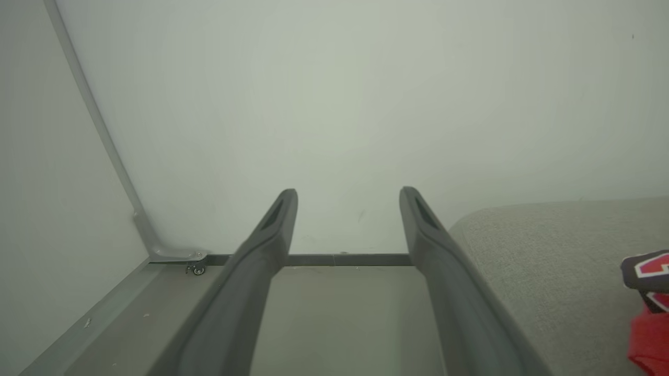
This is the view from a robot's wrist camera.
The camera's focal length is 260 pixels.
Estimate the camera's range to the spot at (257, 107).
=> Depth: 69.5 centimetres.
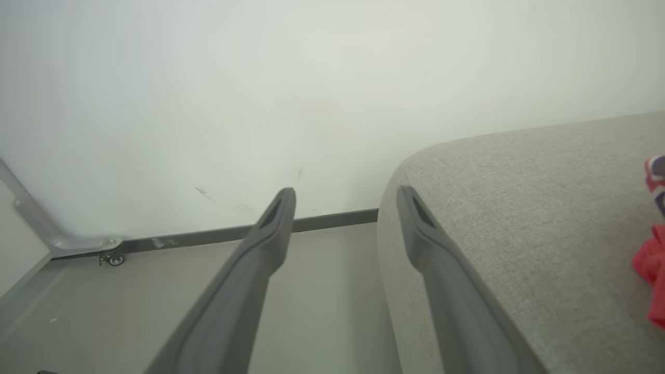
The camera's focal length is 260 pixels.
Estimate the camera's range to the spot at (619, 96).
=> Depth: 57.6 centimetres.
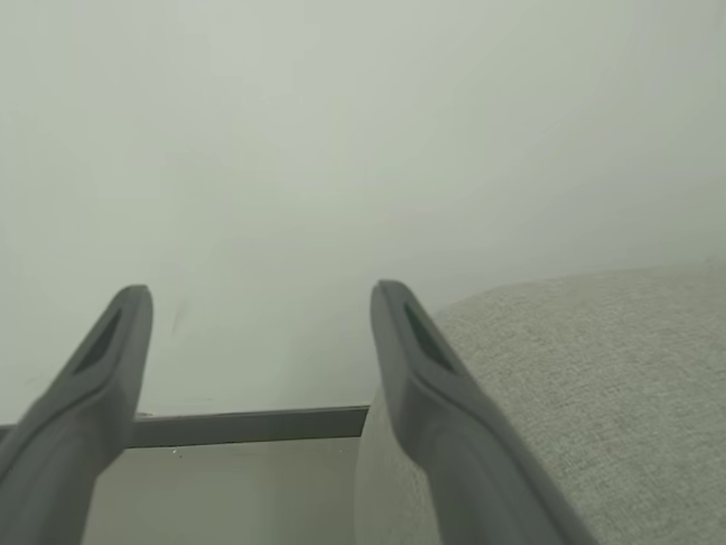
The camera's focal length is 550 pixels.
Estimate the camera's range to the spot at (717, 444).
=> Depth: 24.3 centimetres.
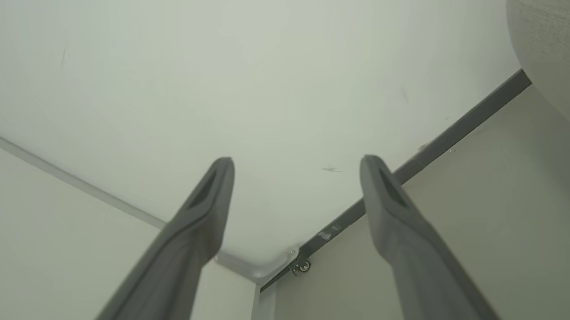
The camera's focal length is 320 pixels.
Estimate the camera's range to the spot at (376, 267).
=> Depth: 80.4 centimetres.
